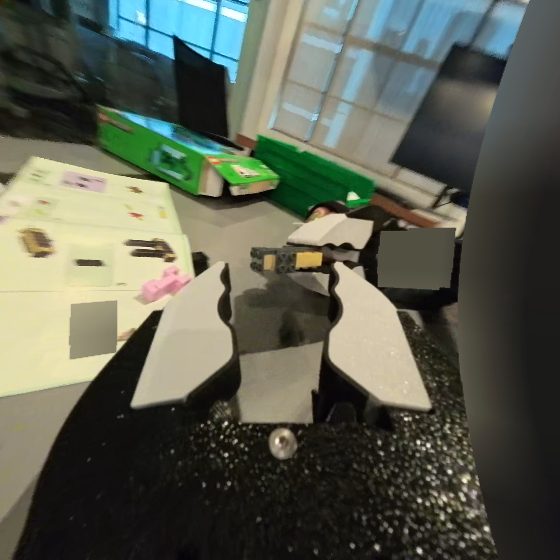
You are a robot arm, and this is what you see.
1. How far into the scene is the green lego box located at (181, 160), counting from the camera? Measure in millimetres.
436 millimetres
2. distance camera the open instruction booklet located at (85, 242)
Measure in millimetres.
226 millimetres
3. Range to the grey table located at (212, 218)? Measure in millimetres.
403 millimetres
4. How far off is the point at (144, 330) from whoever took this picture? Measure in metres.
0.082 metres
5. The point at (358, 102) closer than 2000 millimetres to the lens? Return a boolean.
false
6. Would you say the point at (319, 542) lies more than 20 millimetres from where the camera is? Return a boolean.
true
